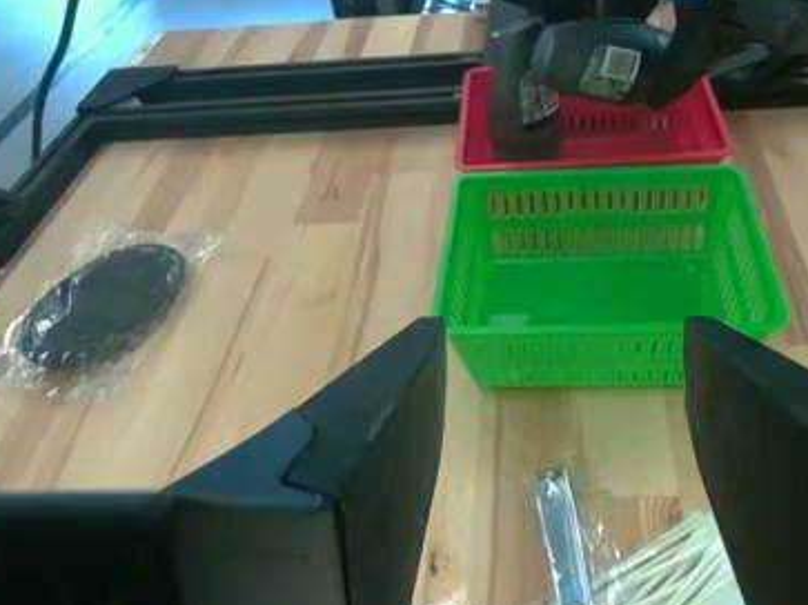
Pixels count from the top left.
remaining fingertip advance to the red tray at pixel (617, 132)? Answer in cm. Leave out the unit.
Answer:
35.5
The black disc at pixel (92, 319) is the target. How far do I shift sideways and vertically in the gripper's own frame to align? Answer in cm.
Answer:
left: 24.9, down: 13.4
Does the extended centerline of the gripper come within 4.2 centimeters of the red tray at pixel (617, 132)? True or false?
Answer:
False.
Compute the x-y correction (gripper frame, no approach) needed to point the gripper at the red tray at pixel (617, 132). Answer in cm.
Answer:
right: 5.7, down: 4.6
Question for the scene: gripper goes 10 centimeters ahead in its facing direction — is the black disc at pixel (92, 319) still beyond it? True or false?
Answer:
True.
